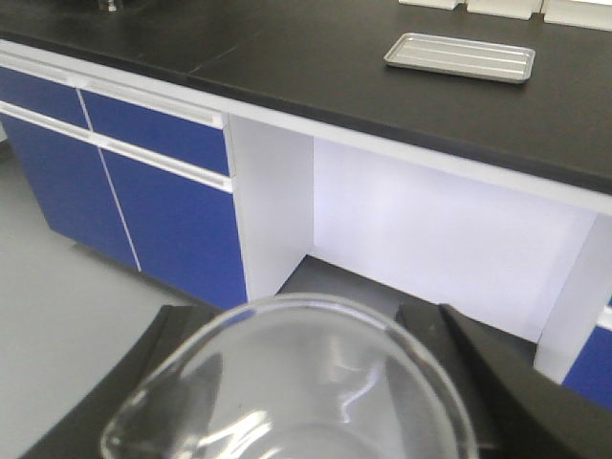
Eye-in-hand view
How far does the camera sit from the spot at pixel (263, 282)? Use a full sentence.
Measured from the camera, the spot at pixel (263, 282) is 1.2 meters away.
Tell me how much more distant the spot at pixel (54, 146) is than the spot at pixel (357, 142). Use a full sentence.
Along the optical axis, the spot at pixel (54, 146) is offset behind the spot at pixel (357, 142) by 0.5 meters.
which one is more distant the spot at pixel (306, 143) or the spot at pixel (94, 24)
Use a full sentence.
In this photo, of the spot at pixel (306, 143) and the spot at pixel (94, 24), the more distant one is the spot at pixel (306, 143).
Measure the spot at pixel (357, 142) to the spot at pixel (263, 282), straight line. Use a full sentence.
The actual distance between the spot at pixel (357, 142) and the spot at pixel (263, 282) is close to 0.6 meters.
Farther one, the spot at pixel (284, 54) or the spot at pixel (315, 266)? Use a full sentence.
Between the spot at pixel (315, 266) and the spot at pixel (284, 54), the one that lies farther from the camera is the spot at pixel (315, 266).
